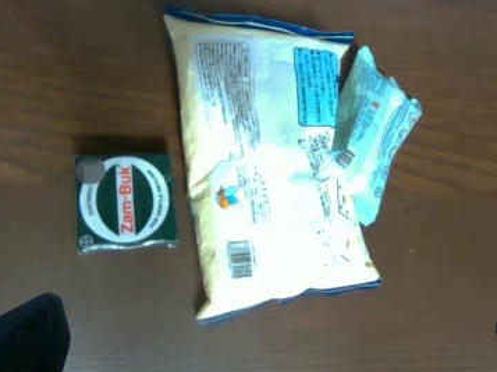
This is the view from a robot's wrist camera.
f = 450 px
Which side edge, left or right, would the small green square Zam-Buk tin located at (125,181) leave the frame through if it took the shortest horizontal path out?
Answer: Left.
If a crop mistakenly cut the small green square Zam-Buk tin located at (125,181) out of the photo, which half was kept, right or left?
Answer: Right.
